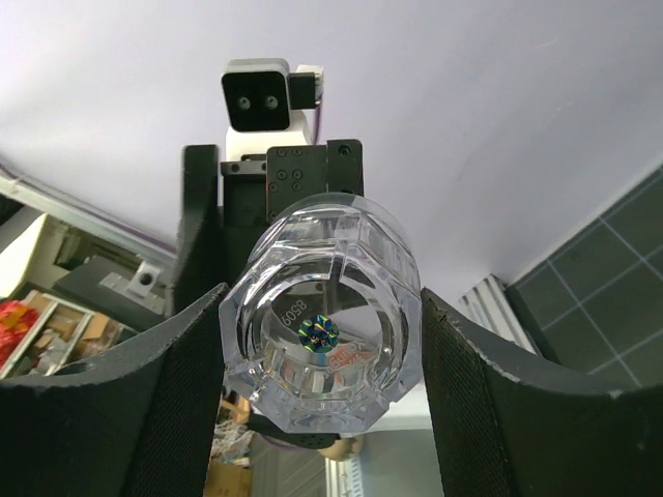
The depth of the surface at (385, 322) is 12.6cm.
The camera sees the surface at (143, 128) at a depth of 63.4cm.
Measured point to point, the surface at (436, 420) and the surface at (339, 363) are 3.4cm apart.
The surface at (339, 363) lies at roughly 13.2cm from the camera.
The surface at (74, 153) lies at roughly 65.6cm from the camera.
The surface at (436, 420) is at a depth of 11.6cm.
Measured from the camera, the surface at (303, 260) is 12.1cm away.
